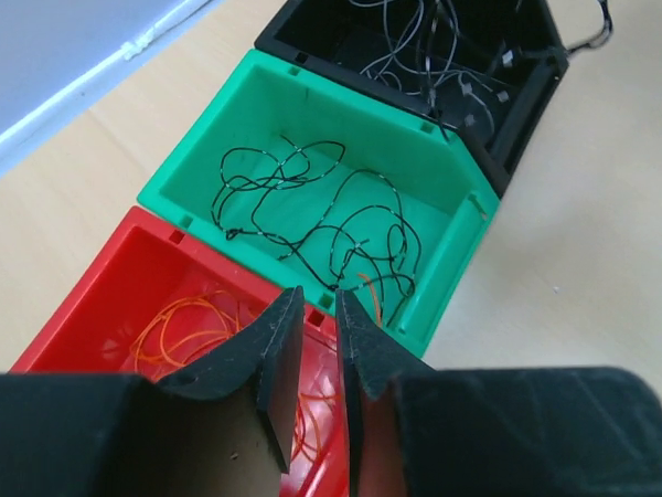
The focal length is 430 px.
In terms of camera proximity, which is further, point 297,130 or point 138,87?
point 138,87

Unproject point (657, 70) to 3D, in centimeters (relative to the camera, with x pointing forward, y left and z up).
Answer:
(32.5, -25.0, 13.7)

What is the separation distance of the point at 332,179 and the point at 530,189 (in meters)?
0.14

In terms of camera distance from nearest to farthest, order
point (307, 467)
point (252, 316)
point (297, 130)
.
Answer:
point (307, 467) < point (252, 316) < point (297, 130)

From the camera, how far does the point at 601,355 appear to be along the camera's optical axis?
0.27 metres

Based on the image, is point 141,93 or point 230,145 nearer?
point 230,145

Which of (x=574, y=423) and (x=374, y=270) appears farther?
(x=374, y=270)

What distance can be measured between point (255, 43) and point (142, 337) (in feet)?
0.67

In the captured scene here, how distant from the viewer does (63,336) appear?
9.00 inches

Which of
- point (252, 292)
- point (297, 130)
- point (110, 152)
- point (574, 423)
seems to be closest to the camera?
point (574, 423)

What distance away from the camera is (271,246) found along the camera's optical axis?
0.30m

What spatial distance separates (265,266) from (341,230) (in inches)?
3.48

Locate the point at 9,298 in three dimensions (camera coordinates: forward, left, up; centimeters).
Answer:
(31.3, 23.4, -3.7)

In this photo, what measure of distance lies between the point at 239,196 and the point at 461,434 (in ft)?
0.97

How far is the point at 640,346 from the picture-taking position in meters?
0.27

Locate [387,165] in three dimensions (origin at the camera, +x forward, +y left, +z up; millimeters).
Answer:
(283, -37, 55)

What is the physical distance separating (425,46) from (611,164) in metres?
0.16

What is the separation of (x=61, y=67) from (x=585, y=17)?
43.8 centimetres

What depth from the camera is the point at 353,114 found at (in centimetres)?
25.3

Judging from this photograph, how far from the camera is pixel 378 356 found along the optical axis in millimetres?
87

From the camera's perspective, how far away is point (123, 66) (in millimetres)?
386

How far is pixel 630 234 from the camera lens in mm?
287

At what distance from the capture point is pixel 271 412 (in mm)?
78
